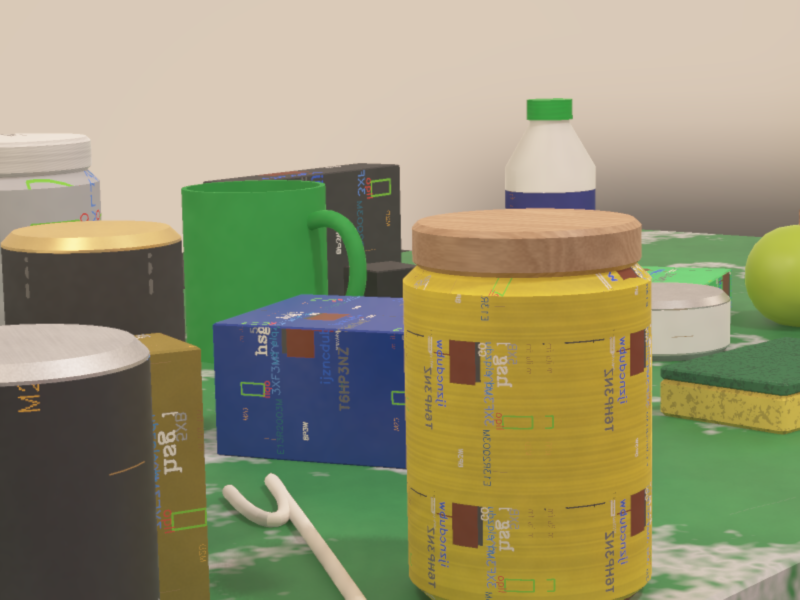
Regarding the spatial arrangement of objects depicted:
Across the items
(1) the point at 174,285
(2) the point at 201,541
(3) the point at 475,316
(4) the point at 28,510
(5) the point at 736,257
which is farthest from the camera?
(5) the point at 736,257

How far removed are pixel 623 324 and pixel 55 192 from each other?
0.989 feet

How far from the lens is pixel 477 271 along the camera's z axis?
1.973 ft

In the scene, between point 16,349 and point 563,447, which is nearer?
point 16,349

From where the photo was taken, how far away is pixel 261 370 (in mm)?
847

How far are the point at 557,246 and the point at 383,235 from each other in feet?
2.429

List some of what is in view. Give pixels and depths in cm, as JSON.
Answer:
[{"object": "sponge", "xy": [738, 387], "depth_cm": 89.3}]

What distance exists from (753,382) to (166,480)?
35.5 centimetres

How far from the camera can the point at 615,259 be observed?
60.7 cm

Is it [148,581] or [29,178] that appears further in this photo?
[29,178]

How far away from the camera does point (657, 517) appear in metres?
0.740

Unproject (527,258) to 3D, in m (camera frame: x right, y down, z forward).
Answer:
(0.041, -0.013, 0.596)

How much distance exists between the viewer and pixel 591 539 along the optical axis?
2.002ft

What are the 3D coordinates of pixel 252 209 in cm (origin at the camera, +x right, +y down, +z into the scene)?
(-8.5, -5.2, 107.7)

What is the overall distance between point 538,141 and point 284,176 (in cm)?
17.5

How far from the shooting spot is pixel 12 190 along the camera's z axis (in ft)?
2.619

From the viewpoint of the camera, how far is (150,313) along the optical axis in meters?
0.676

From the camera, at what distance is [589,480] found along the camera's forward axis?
60.7 centimetres
